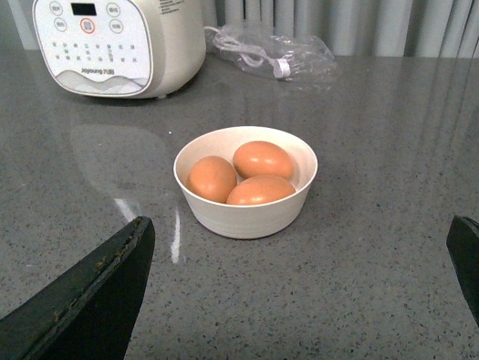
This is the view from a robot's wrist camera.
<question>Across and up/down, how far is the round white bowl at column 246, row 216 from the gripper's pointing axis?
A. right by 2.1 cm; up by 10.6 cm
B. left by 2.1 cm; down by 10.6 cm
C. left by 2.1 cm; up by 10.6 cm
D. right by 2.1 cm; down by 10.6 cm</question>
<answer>B</answer>
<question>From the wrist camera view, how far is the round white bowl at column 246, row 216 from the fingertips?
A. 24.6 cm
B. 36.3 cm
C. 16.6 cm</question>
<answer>C</answer>
